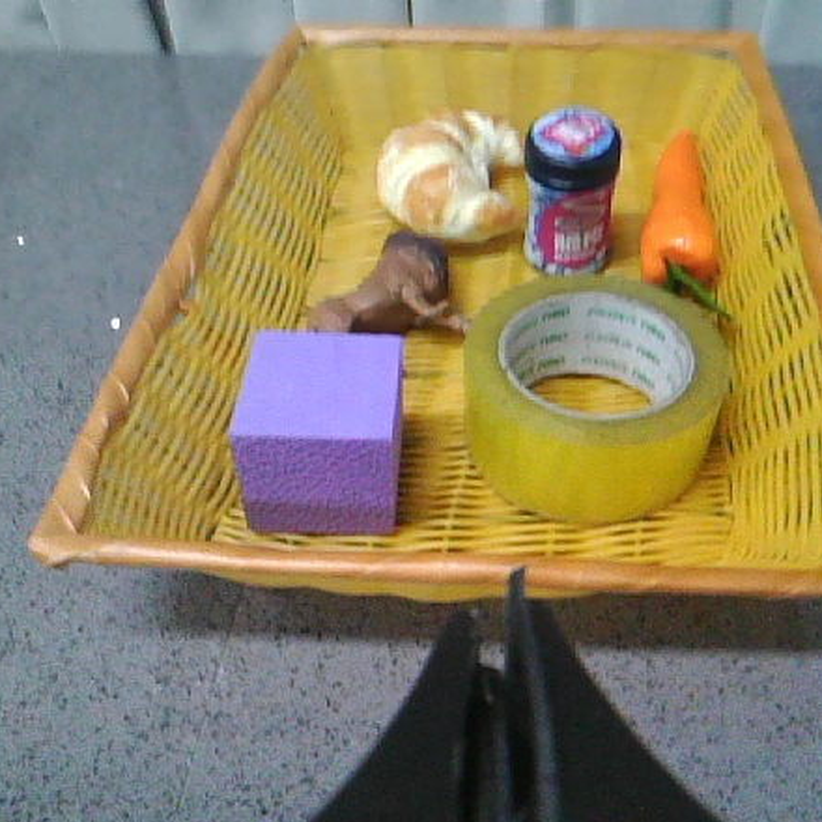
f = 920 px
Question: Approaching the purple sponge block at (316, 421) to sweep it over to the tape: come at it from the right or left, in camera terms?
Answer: left

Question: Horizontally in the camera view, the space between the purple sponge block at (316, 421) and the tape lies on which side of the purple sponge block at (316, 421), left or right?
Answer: right

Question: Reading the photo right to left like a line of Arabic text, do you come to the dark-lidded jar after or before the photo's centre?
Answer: before

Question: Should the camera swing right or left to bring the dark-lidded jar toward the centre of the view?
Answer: right

